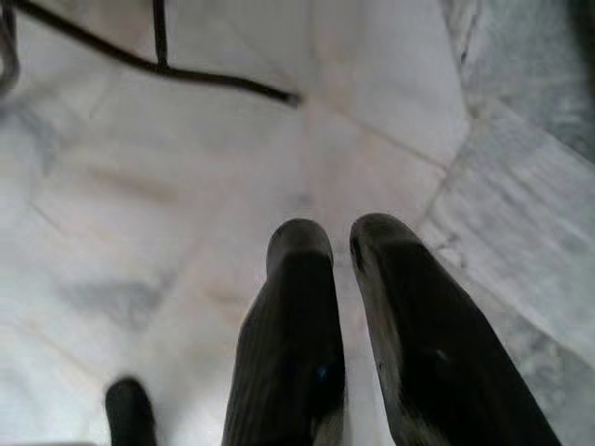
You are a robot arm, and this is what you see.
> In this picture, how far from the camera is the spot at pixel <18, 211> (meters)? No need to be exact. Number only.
0.71
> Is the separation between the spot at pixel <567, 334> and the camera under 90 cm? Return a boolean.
True
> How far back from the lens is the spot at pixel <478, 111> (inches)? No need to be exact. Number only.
27
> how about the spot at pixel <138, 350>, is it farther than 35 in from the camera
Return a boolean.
False
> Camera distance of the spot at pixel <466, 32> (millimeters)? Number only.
719
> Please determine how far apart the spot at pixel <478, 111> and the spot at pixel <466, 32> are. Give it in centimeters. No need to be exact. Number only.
16
